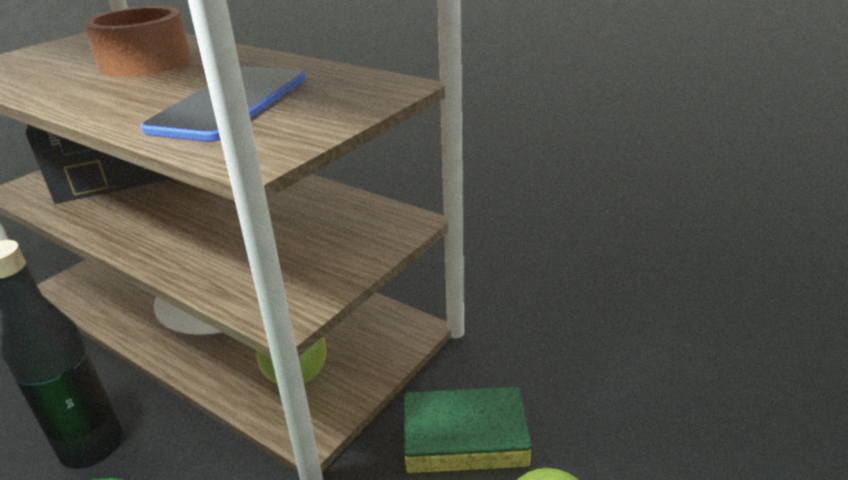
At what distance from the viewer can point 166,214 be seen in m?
0.695

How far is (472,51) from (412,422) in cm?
129.5

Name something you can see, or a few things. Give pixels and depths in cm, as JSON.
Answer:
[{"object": "sponge", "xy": [465, 430], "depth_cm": 58.8}, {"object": "bottle", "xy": [53, 368], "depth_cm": 54.3}]

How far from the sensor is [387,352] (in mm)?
706

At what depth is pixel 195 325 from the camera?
746 mm

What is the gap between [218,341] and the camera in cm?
73.4

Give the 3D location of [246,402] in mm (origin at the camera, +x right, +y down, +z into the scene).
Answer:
(-183, 167, 652)

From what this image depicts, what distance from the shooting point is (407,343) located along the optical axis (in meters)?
0.718

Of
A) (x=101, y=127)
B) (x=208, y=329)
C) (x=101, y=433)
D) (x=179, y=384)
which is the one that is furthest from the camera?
(x=208, y=329)

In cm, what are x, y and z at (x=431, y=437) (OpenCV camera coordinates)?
(0.7, 18.2, 58.2)

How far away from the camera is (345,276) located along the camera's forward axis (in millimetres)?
583

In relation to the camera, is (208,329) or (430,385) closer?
(430,385)

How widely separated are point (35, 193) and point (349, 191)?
377 millimetres

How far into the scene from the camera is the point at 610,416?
2.071 ft

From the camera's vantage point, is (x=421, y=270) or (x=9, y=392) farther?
(x=421, y=270)

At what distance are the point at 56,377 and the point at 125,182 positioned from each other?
275 mm

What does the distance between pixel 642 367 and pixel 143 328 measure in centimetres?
57.9

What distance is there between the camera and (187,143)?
49.1 centimetres
